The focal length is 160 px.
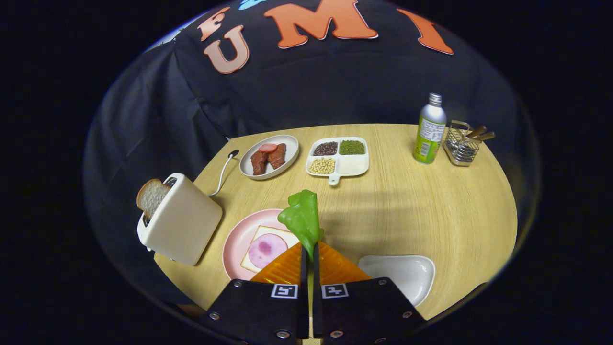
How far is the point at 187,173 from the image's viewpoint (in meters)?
0.844

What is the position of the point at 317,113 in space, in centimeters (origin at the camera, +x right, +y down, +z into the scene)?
(2.9, -33.0, 63.9)

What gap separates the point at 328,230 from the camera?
0.907 feet

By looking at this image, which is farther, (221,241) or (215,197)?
(215,197)

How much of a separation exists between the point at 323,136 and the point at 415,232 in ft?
1.416

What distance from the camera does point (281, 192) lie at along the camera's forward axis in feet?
1.239

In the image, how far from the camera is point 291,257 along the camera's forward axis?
10.8cm

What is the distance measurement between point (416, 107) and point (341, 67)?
328 mm

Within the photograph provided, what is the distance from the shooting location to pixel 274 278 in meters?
0.078

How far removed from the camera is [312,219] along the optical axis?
14.4 cm

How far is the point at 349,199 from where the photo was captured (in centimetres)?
31.0

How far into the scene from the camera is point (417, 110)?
0.446 metres

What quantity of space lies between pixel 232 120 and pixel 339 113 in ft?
2.336

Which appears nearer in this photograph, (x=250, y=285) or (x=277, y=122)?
(x=250, y=285)

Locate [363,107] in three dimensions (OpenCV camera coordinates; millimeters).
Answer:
(207, -320, 535)

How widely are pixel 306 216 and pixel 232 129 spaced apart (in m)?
1.043

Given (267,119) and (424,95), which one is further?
(267,119)

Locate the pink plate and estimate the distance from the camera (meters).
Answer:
[237,239], 0.282 meters
